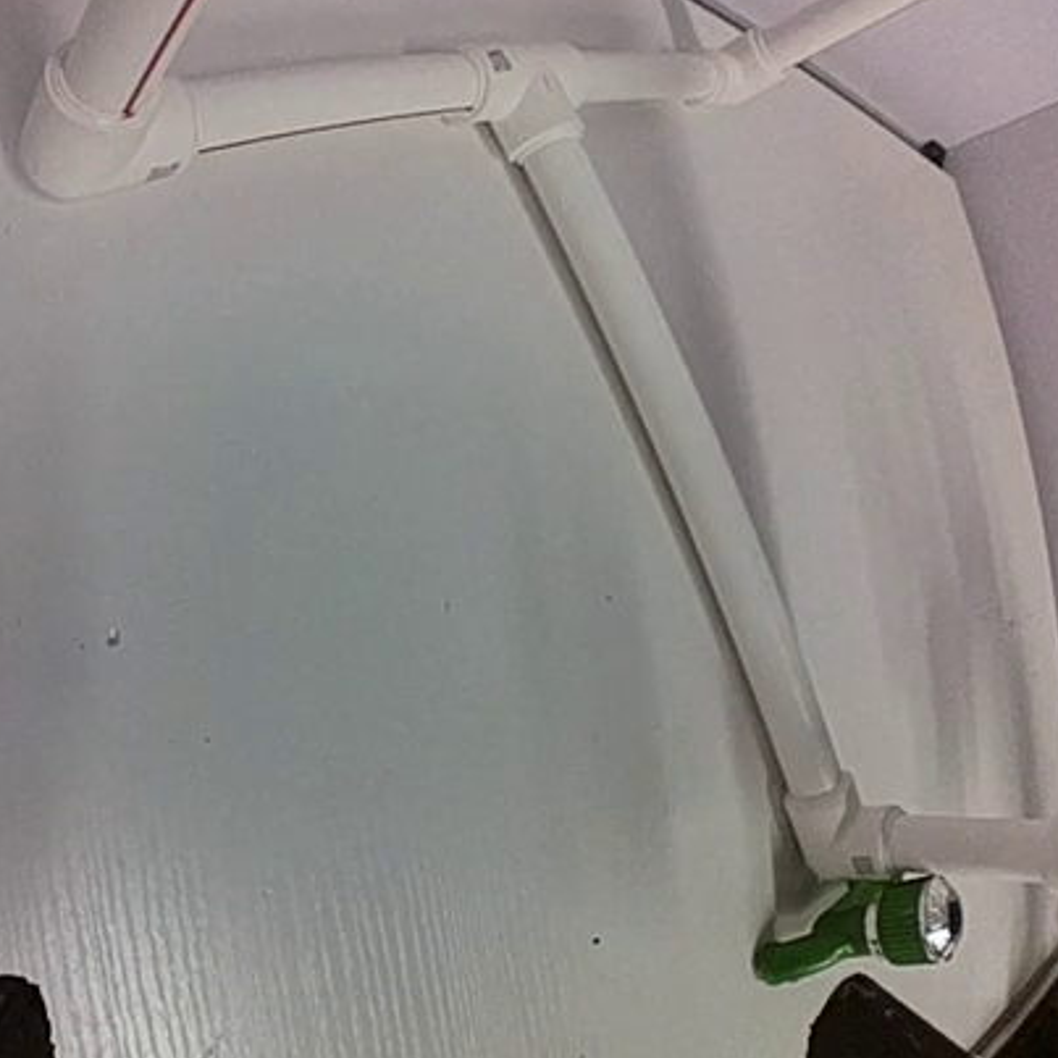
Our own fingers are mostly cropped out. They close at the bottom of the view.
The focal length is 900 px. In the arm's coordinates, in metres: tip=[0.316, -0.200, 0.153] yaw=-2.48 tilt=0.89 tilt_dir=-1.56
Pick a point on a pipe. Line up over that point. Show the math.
Pipe: at (542, 135)
Going straight down, the gripper lands at: (94, 880)
Offset right in the picture ~ 0.134 m
Offset up in the picture ~ 0.272 m
Picture right, in the arm's axes = (cos(yaw), sin(yaw)) = (cos(-2.48), sin(-2.48)) = (-0.789, -0.614)
Picture up, in the arm's axes = (-sin(yaw), cos(yaw)) = (0.614, -0.789)
Move = offset right * picture right + offset up * picture up = 0.134 * (-0.789, -0.614) + 0.272 * (0.614, -0.789) = (0.061, -0.297) m
Goal = tip + move = (0.316, -0.200) + (0.061, -0.297) = (0.377, -0.497) m
Length of the move = sqrt(0.061**2 + (-0.297)**2) = 0.303 m
Lined up before moving (within 0.02 m)? 0.303 >= 0.02, so no
